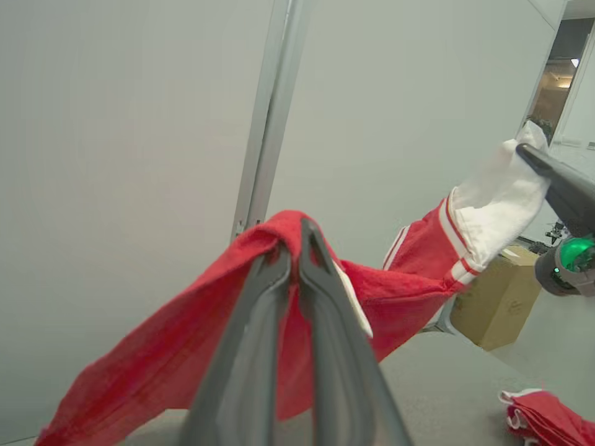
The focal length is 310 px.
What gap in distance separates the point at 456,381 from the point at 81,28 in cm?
71.3

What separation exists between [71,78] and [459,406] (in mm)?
664

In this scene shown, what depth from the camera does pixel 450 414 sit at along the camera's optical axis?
0.43 m

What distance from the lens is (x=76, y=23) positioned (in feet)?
0.99

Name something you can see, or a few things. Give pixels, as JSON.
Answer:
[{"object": "white sleeve", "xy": [498, 199]}]

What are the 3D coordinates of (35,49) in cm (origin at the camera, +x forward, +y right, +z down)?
(28.8, -27.5, -18.3)

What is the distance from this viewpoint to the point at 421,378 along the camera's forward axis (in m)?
0.49

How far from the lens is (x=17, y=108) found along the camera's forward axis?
0.982ft

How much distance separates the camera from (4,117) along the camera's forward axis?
0.30 metres

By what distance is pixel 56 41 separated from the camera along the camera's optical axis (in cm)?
29.5

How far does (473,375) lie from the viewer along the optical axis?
1.753 ft

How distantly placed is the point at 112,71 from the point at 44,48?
67 millimetres

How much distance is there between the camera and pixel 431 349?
0.58 meters

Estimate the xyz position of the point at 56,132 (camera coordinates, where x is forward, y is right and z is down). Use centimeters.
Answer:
(32.6, -27.7, -10.5)
